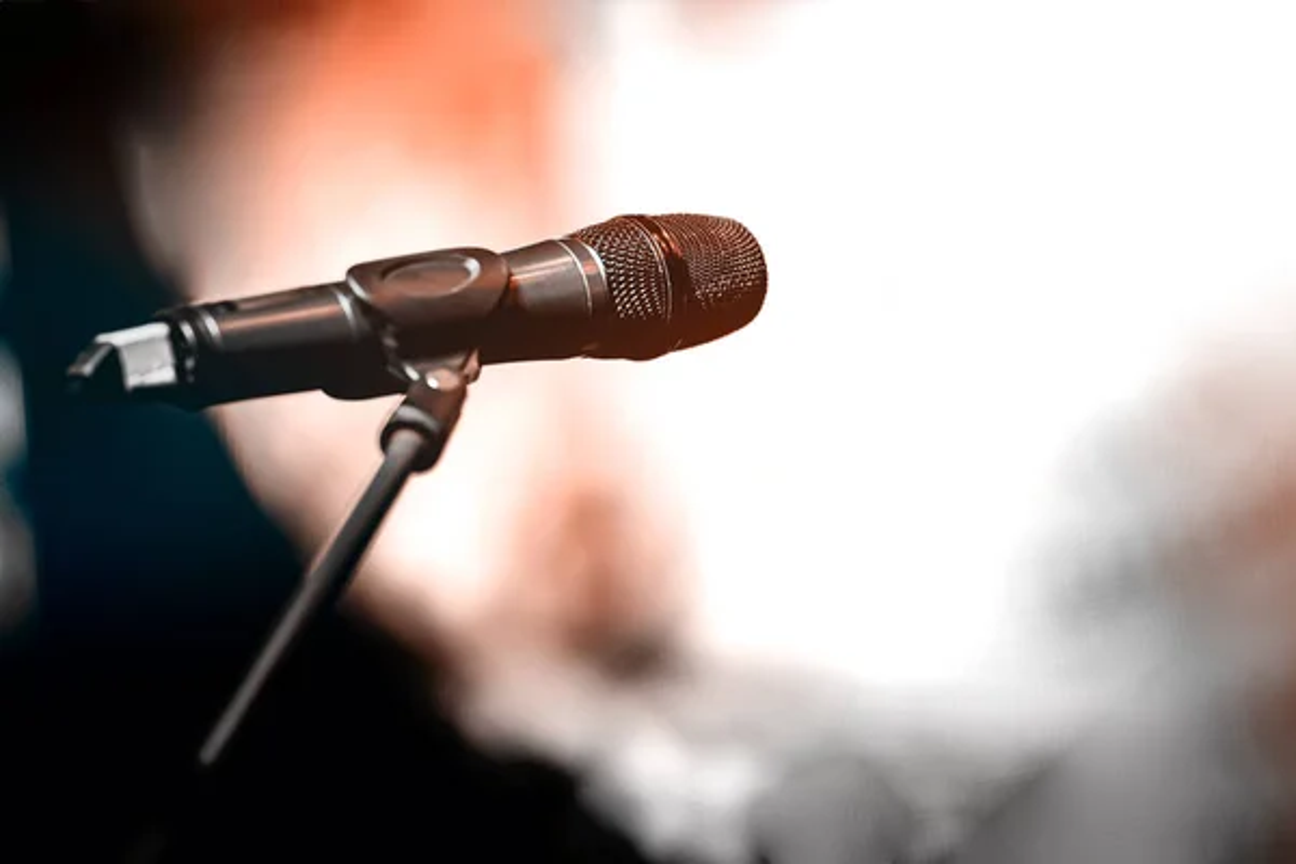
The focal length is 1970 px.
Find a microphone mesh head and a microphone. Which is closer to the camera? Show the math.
Microphone mesh head: pixel (677, 279), depth ~ 73.0 cm
Microphone: pixel (443, 318), depth ~ 63.2 cm
Depths: 63.2 < 73.0
Closer to the camera: microphone
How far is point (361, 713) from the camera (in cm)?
95.5
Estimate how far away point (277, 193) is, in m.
0.91
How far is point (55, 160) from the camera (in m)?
0.85
